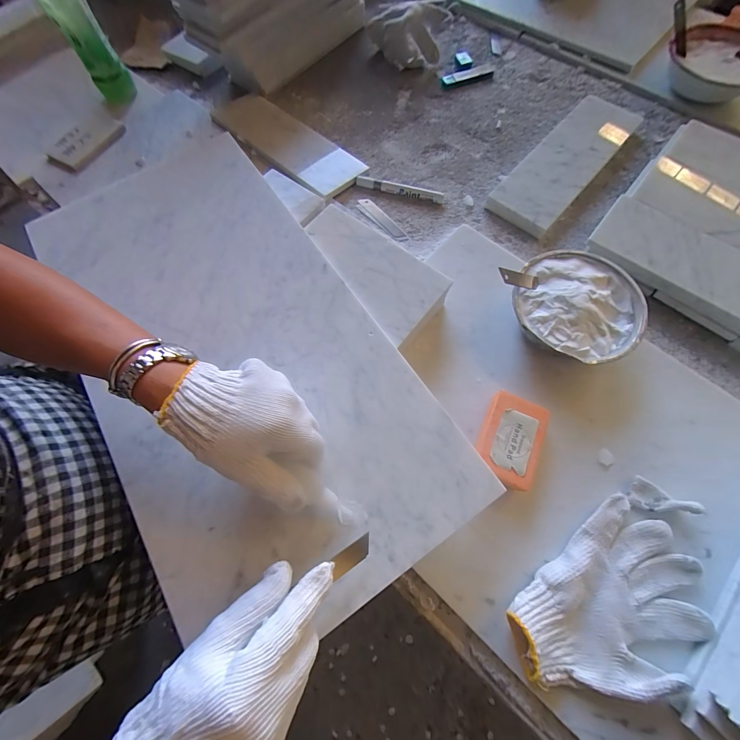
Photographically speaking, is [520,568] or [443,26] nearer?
[520,568]

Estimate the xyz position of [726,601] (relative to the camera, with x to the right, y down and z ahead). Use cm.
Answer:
(34.4, 22.3, 30.2)

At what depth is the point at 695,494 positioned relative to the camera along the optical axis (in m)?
0.334

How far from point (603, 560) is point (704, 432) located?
0.645 feet

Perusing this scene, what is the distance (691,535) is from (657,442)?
3.71 inches

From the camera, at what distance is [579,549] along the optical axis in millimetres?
314

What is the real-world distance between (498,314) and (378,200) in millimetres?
269

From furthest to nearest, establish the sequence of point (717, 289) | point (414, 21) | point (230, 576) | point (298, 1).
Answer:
point (414, 21), point (298, 1), point (717, 289), point (230, 576)

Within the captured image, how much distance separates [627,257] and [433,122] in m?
0.392

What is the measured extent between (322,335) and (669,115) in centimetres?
68.2

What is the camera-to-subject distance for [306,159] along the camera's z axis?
1.718 feet

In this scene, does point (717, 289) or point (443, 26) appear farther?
point (443, 26)

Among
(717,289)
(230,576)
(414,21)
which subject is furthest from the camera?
(414,21)

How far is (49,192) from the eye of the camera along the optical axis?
1.756ft

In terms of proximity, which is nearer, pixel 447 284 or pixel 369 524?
pixel 369 524

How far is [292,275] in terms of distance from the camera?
383 mm

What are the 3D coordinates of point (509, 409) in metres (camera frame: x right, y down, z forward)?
(0.154, 0.044, 0.344)

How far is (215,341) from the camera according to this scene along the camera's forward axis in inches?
13.95

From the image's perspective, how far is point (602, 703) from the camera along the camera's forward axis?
11.12 inches

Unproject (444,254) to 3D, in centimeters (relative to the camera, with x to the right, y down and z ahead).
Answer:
(10.7, -16.6, 44.9)

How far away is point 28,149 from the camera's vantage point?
56.6 cm

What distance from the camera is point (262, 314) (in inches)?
14.30

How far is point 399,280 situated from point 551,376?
0.721 ft
